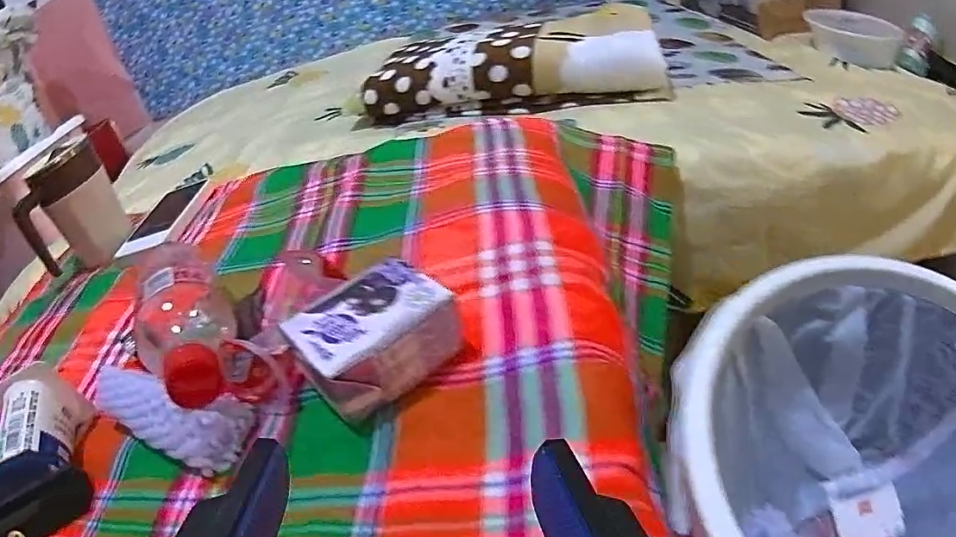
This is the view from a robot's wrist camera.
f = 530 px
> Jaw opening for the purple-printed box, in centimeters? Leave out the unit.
7.4
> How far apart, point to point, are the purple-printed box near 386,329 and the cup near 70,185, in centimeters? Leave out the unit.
42.1
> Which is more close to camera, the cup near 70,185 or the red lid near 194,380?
red lid
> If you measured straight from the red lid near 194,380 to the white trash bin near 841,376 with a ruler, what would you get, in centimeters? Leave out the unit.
37.6
